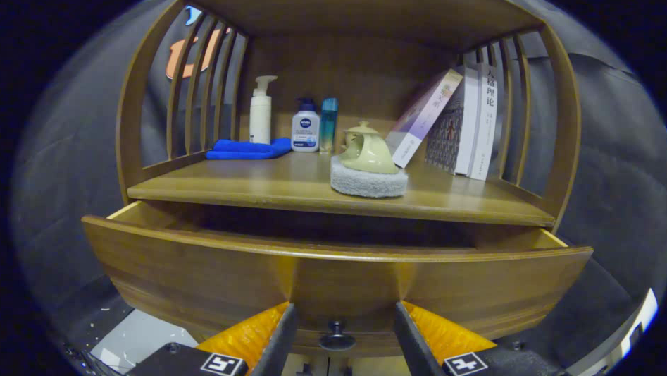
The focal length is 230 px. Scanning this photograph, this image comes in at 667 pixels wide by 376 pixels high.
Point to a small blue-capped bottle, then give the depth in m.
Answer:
(305, 127), 0.479 m

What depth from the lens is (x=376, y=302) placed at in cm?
12.9

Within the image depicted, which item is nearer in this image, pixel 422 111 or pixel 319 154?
pixel 422 111

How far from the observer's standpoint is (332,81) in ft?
1.57

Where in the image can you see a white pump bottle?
[261, 110]

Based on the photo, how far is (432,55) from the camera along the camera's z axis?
435 mm

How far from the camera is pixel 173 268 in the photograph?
0.431 ft

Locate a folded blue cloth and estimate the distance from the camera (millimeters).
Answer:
[248, 148], 387 millimeters

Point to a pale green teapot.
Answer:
(365, 148)

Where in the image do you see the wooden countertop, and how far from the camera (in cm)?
(284, 188), 21.4 cm

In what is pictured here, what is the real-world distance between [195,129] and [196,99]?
6.4cm

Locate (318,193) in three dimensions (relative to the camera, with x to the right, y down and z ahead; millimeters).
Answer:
(-13, 6, 205)

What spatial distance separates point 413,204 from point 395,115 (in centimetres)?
38.3

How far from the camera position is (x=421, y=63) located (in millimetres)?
447

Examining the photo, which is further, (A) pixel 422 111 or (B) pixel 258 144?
(B) pixel 258 144

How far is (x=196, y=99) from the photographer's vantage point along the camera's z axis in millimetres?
315

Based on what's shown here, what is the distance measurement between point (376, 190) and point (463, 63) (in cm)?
52.3

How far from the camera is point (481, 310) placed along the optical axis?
13.1 cm

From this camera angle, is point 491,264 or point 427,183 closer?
point 491,264

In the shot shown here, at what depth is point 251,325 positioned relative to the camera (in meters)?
0.10

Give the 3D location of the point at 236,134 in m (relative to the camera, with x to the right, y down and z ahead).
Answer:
(-0.239, -0.158, 0.512)

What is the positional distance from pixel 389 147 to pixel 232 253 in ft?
1.22
